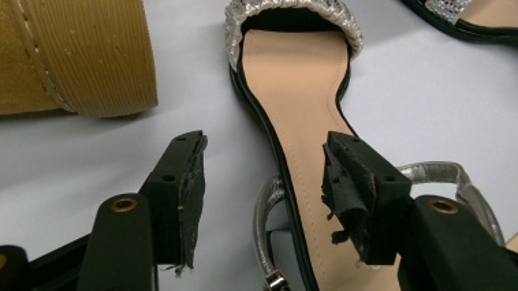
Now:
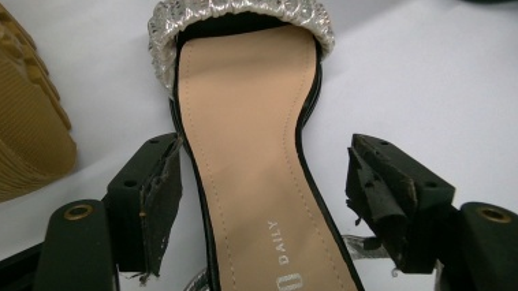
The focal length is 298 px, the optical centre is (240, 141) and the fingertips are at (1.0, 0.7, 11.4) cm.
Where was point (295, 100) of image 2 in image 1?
[333, 83]
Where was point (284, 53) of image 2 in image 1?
[324, 50]
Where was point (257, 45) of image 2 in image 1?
[303, 42]
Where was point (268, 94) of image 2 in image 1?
[312, 76]
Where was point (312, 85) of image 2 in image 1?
[345, 75]
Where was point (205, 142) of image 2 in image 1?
[269, 100]
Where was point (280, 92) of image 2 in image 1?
[321, 76]
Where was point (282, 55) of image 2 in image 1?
[322, 51]
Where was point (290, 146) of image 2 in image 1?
[335, 113]
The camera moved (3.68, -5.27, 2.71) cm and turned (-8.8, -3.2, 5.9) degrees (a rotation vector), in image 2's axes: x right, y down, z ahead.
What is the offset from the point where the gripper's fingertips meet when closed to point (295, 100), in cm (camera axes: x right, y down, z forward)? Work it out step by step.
In image 1: (333, 83)
Lens distortion: small
Corrected for the turn = (333, 83) rotated by (8.8, 3.2, -5.9) degrees = (347, 21)
Disparity in y = 21 - 100 = -79 px
Pixels from centre = 21 - 141 = -120 px
Depth = (focal length * move down - pixels from centre * move ahead) / disparity = (298 * (-5.27) - (-120) * 2.71) / (-79) = (-1570.46 - (-325.2)) / (-79) = -1245.26 / (-79) = 15.8 cm
Right of the camera = (x - centre x) * depth / focal length = (295 - 240) * 15.8 / 298 = 2.9 cm
Down from the camera = (y - centre y) * depth / focal length = (100 - 141) * 15.8 / 298 = -2.2 cm
Offset = (right, down, depth) - fingertips = (2.9, -2.2, 15.8) - (1.0, 0.7, 11.4) = (1.9, -2.9, 4.4) cm
Between the fingers? no
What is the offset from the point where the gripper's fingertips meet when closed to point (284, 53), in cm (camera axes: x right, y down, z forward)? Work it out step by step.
In image 1: (324, 50)
Lens distortion: small
Corrected for the turn = (324, 50) rotated by (8.8, 3.2, -5.9) degrees = (335, -15)
Disparity in y = -15 - 53 = -68 px
Pixels from centre = -15 - 141 = -156 px
Depth = (focal length * move down - pixels from centre * move ahead) / disparity = (298 * (-5.27) - (-156) * 2.71) / (-68) = (-1570.46 - (-422.76)) / (-68) = -1147.7 / (-68) = 16.9 cm
Right of the camera = (x - centre x) * depth / focal length = (284 - 240) * 16.9 / 298 = 2.5 cm
Down from the camera = (y - centre y) * depth / focal length = (53 - 141) * 16.9 / 298 = -5.0 cm
Offset = (right, down, depth) - fingertips = (2.5, -5.0, 16.9) - (1.0, 0.7, 11.4) = (1.5, -5.7, 5.5) cm
Between the fingers? no
